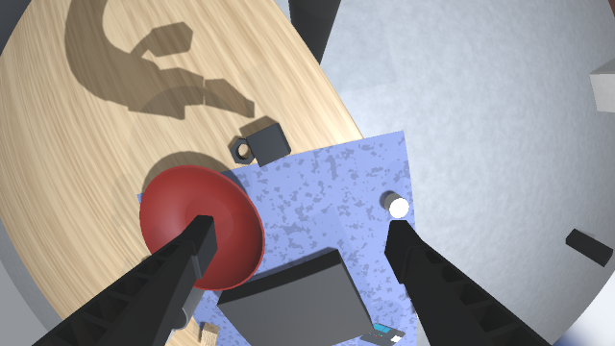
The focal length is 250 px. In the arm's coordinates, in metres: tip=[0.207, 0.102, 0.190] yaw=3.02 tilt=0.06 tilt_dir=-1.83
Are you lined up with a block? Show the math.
Block: pixel (269, 144)
Going straight down, the gripper lands at: (302, 155)
Error right in the picture ≈ -0.039 m
Error up in the picture ≈ 0.018 m
Picture right, in the arm's axes = (cos(yaw), sin(yaw)) = (cos(3.02), sin(3.02)) = (-0.993, 0.121)
Picture up, in the arm's axes = (-sin(yaw), cos(yaw)) = (-0.121, -0.993)
Move = error right × picture right + error up × picture up = -0.039 × (-0.993, 0.121) + 0.018 × (-0.121, -0.993) = (0.037, -0.023) m
Target = tip + move = (0.207, 0.102) + (0.037, -0.023) = (0.244, 0.079) m
Distance to move = √(0.037² + (-0.023)²) = 0.044 m
Lined up (within 0.02 m)? 0.044 ≥ 0.02, so no
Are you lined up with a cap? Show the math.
Cap: pixel (396, 205)
Going straight down, the gripper lands at: (302, 155)
Error right in the picture ≈ 0.130 m
Error up in the picture ≈ -0.060 m
Picture right, in the arm's axes = (cos(yaw), sin(yaw)) = (cos(3.02), sin(3.02)) = (-0.993, 0.121)
Picture up, in the arm's axes = (-sin(yaw), cos(yaw)) = (-0.121, -0.993)
Move = error right × picture right + error up × picture up = 0.130 × (-0.993, 0.121) + (-0.060) × (-0.121, -0.993) = (-0.122, 0.075) m
Target = tip + move = (0.207, 0.102) + (-0.122, 0.075) = (0.085, 0.177) m
Distance to move = √((-0.122)² + 0.075²) = 0.143 m
Lined up (within 0.02 m)? 0.143 ≥ 0.02, so no
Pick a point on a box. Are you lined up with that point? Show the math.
Box: pixel (299, 306)
Going straight down, the gripper lands at: (302, 155)
Error right in the picture ≈ 0.001 m
Error up in the picture ≈ -0.220 m
Picture right, in the arm's axes = (cos(yaw), sin(yaw)) = (cos(3.02), sin(3.02)) = (-0.993, 0.121)
Picture up, in the arm's axes = (-sin(yaw), cos(yaw)) = (-0.121, -0.993)
Move = error right × picture right + error up × picture up = 0.001 × (-0.993, 0.121) + (-0.220) × (-0.121, -0.993) = (0.026, 0.219) m
Target = tip + move = (0.207, 0.102) + (0.026, 0.219) = (0.233, 0.321) m
Distance to move = √(0.026² + 0.219²) = 0.221 m
Lined up (within 0.02 m)? 0.221 ≥ 0.02, so no
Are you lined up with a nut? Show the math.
Nut: pixel (237, 154)
Going straight down, the gripper lands at: (302, 155)
Error right in the picture ≈ -0.087 m
Error up in the picture ≈ 0.001 m
Picture right, in the arm's axes = (cos(yaw), sin(yaw)) = (cos(3.02), sin(3.02)) = (-0.993, 0.121)
Picture up, in the arm's axes = (-sin(yaw), cos(yaw)) = (-0.121, -0.993)
Move = error right × picture right + error up × picture up = -0.087 × (-0.993, 0.121) + 0.001 × (-0.121, -0.993) = (0.086, -0.012) m
Target = tip + move = (0.207, 0.102) + (0.086, -0.012) = (0.293, 0.090) m
Distance to move = √(0.086² + (-0.012)²) = 0.087 m
Lined up (within 0.02 m)? 0.087 ≥ 0.02, so no
